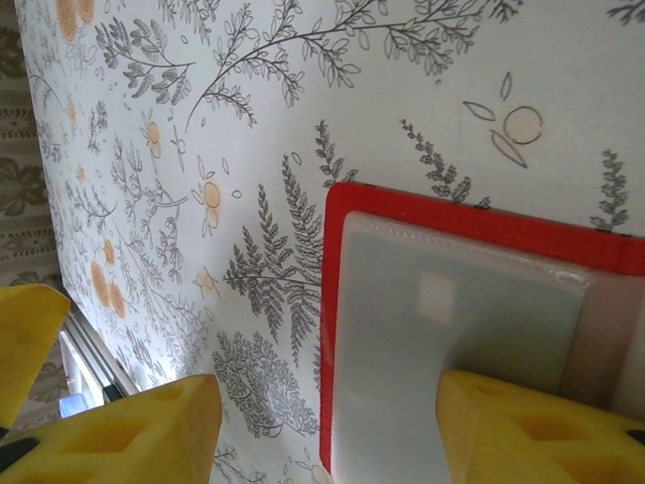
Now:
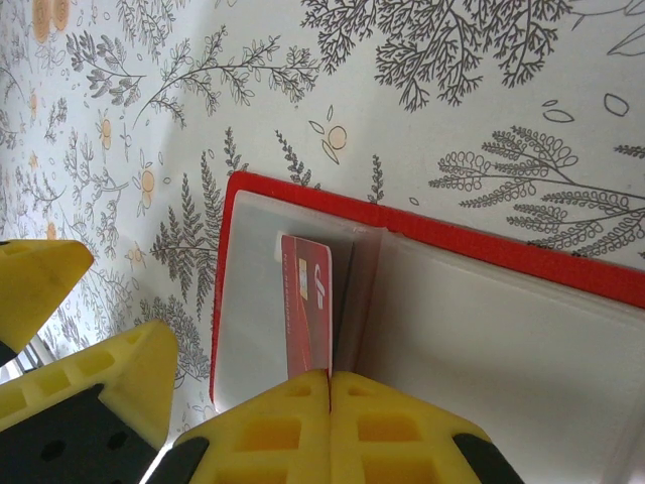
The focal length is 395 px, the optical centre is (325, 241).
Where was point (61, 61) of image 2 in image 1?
[94, 58]
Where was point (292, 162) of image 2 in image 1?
[435, 167]
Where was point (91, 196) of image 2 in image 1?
[145, 212]
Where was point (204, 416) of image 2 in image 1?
[312, 476]
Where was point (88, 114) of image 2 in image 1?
[130, 118]
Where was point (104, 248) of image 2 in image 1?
[167, 271]
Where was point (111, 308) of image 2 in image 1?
[183, 336]
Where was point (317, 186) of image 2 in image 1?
[485, 201]
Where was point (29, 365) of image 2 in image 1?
[107, 381]
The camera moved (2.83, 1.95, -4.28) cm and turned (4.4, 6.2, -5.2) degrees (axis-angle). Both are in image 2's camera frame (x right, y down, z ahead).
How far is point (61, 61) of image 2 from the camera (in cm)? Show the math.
In image 1: (94, 58)
Lens distortion: small
With the camera's turn undone = (94, 58) rotated by (-4.4, -6.2, 5.2) degrees = (60, 60)
Disparity in x = 60 - 61 = -1 px, too small to triangulate
Estimated depth ~ 26.7 cm
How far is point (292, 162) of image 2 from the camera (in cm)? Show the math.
In image 1: (435, 167)
Lens distortion: small
With the camera's turn undone = (435, 167) rotated by (-4.4, -6.2, 5.2) degrees = (394, 207)
Disparity in x = 394 - 292 = 102 px
Pixels from centre = 394 - 325 = 69 px
Depth = (focal length * move right - pixels from centre * move ahead) / disparity = (395 * 2.83 - 69 * (-4.28)) / 102 = (1117.85 - (-295.32)) / 102 = 1413.17 / 102 = 13.9 cm
